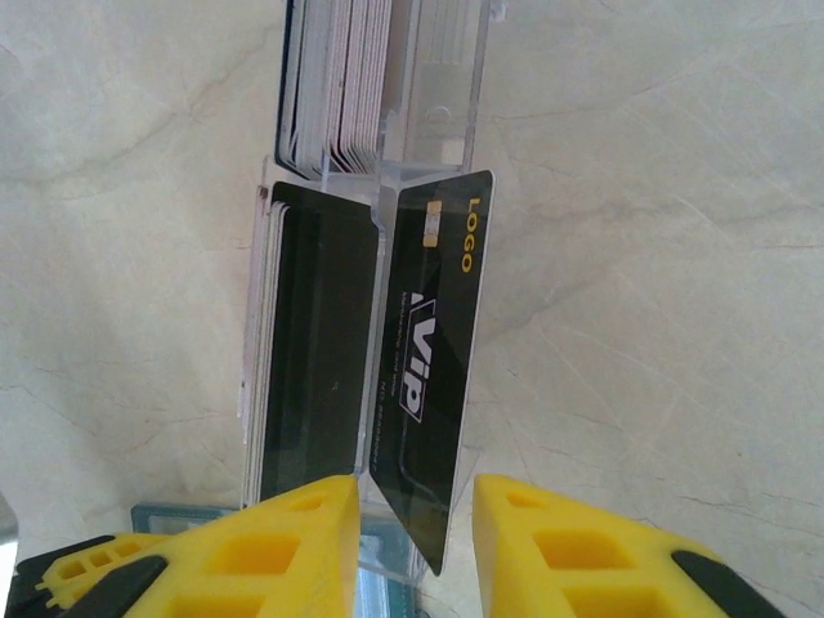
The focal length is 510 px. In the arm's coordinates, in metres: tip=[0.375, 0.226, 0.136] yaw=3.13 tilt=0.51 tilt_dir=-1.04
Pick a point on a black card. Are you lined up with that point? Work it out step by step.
Black card: pixel (330, 232)
Going straight down, the gripper lands at: (493, 386)
Error right in the picture ~ -0.036 m
Error up in the picture ~ 0.056 m
Picture right, in the arm's axes = (cos(yaw), sin(yaw)) = (cos(3.13), sin(3.13)) = (-1.000, 0.012)
Picture up, in the arm's axes = (-sin(yaw), cos(yaw)) = (-0.012, -1.000)
Move = error right * picture right + error up * picture up = -0.036 * (-1.000, 0.012) + 0.056 * (-0.012, -1.000) = (0.035, -0.056) m
Target = tip + move = (0.375, 0.226) + (0.035, -0.056) = (0.410, 0.170) m
Length of the move = sqrt(0.035**2 + (-0.056)**2) = 0.066 m
Lined up (within 0.02 m)? 0.066 >= 0.02, so no
